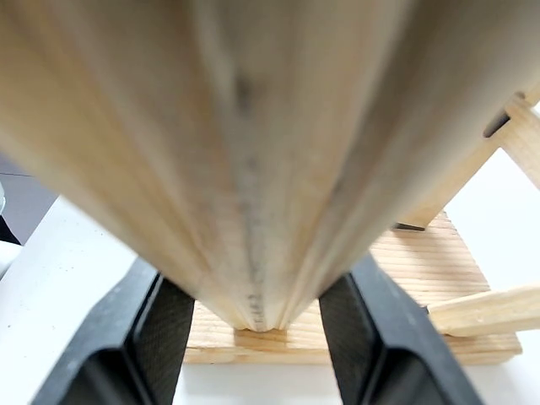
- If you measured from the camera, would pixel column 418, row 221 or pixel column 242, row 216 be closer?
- pixel column 242, row 216
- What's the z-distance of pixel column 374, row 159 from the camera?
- roughly 40 millimetres
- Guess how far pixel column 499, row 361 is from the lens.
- roughly 174 millimetres
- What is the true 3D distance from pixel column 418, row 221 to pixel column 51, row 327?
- roughly 299 millimetres
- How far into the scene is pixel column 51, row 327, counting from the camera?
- roughly 174 millimetres
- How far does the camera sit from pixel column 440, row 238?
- roughly 234 millimetres
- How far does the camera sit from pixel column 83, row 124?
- roughly 36 millimetres
